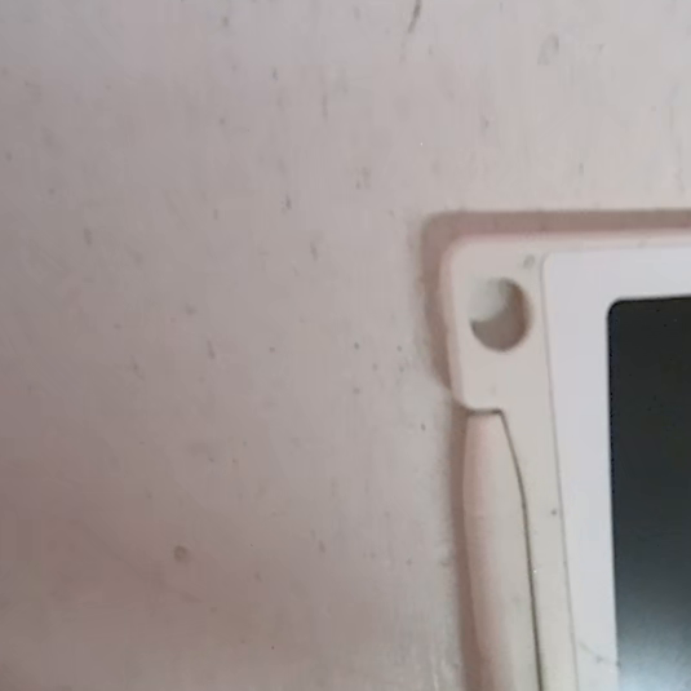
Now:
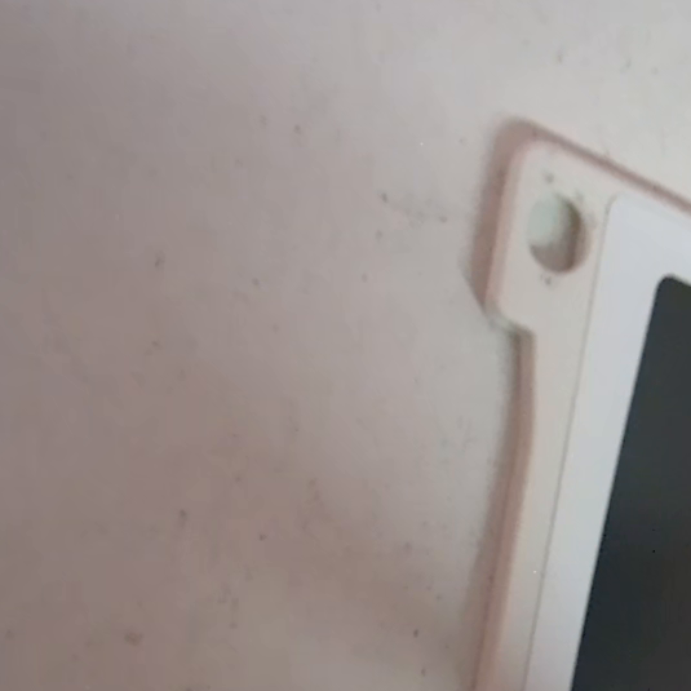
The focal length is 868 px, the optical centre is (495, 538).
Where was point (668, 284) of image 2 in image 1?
moved
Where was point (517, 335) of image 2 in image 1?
moved
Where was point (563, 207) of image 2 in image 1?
moved
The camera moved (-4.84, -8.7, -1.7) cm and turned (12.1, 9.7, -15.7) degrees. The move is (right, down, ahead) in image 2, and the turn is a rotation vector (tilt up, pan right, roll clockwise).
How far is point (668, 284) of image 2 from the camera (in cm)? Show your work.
Match in image 1: it moved, so can't triangulate
Depth ≈ 11.2 cm
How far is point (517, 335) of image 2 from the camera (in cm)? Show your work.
Match in image 1: it moved, so can't triangulate
Depth ≈ 10.4 cm
